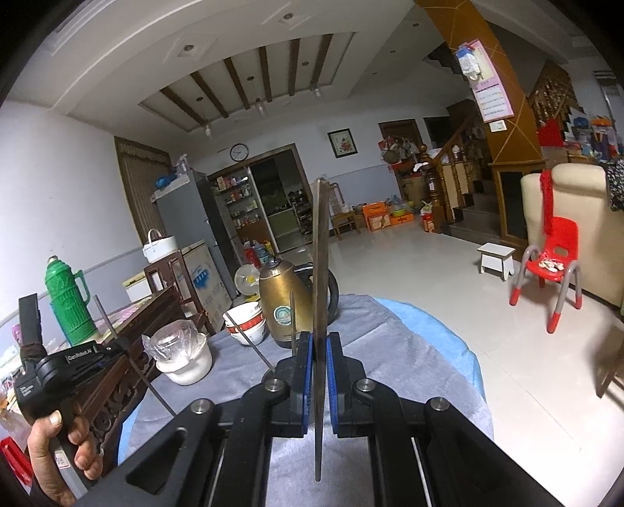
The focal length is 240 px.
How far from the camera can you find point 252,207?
4645mm

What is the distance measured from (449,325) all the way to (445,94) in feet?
19.03

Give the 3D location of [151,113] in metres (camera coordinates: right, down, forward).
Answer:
(-2.059, -2.027, 1.952)

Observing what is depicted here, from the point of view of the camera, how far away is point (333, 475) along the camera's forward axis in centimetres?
25.9

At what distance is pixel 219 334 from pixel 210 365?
0.21 m

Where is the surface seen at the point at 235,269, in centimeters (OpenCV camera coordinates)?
(-115.4, -7.4, 330.1)

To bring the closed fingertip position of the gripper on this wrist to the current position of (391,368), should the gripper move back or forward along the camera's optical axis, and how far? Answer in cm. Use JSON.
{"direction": "forward", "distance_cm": 30.6}

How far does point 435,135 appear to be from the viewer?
4.42 m

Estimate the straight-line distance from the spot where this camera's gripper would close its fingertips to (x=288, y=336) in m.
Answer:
0.49

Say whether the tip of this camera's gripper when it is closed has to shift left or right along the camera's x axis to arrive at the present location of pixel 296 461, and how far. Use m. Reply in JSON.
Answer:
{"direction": "left", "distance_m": 0.032}

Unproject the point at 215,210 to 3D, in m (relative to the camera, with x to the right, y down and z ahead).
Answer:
(-1.442, -0.920, 3.128)

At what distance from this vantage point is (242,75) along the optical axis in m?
2.19

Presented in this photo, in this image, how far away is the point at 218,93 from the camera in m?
2.42

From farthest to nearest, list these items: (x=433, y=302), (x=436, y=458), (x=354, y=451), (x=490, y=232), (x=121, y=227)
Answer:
(x=490, y=232) > (x=121, y=227) > (x=433, y=302) > (x=354, y=451) > (x=436, y=458)

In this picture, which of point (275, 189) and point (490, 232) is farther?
point (275, 189)

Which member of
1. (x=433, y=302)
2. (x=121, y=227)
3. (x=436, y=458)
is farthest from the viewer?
(x=121, y=227)

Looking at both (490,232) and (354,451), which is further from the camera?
(490,232)

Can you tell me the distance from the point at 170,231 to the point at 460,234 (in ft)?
12.11

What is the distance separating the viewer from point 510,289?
1.33 meters

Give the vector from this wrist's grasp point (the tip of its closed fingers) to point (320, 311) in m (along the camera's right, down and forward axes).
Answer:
(0.001, -0.021, -0.026)

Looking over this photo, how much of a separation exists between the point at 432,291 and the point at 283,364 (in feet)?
6.34

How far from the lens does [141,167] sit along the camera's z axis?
2339 millimetres

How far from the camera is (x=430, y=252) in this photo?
249.7cm

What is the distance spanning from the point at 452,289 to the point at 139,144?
4.10 m

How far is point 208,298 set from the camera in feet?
7.15

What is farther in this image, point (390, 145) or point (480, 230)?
point (390, 145)

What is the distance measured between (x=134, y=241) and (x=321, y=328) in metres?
2.75
